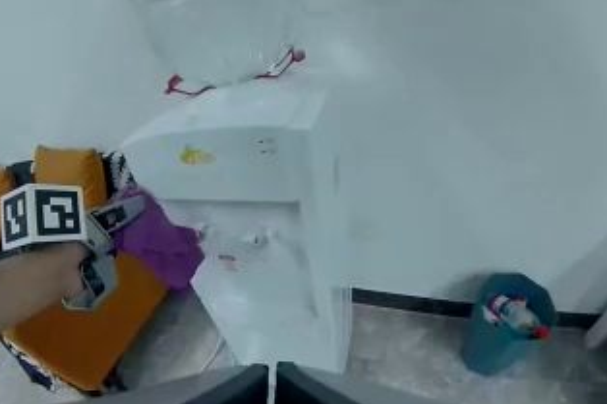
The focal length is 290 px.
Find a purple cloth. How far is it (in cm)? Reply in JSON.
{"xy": [173, 254], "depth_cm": 47.2}
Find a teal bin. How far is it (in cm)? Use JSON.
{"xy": [491, 346], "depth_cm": 65.7}
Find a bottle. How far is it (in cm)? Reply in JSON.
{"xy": [507, 312], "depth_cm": 66.9}
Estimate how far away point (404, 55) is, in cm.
51.4
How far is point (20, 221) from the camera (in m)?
0.26
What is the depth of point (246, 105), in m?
0.36
